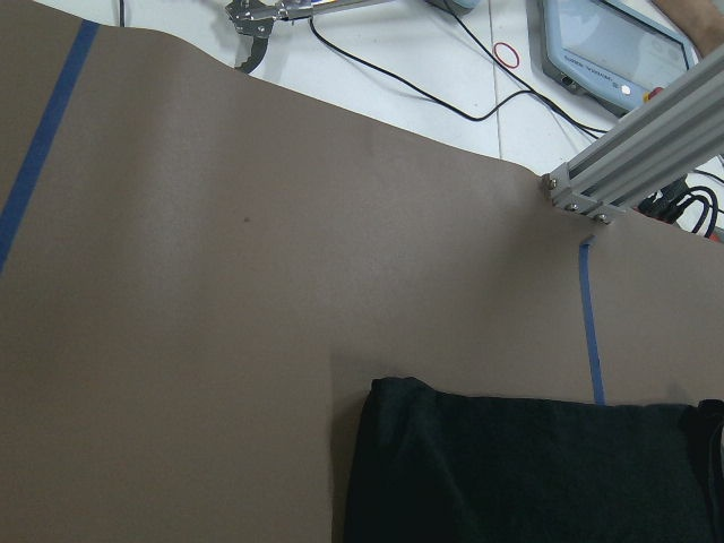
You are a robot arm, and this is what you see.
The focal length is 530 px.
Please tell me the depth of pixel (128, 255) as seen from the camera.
about 11.5 inches
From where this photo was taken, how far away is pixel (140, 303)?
about 11.2 inches
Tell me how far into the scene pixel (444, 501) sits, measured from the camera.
about 11.4 inches
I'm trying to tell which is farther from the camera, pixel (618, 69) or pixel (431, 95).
pixel (618, 69)
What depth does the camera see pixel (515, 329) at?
about 15.1 inches
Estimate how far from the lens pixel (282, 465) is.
about 11.1 inches
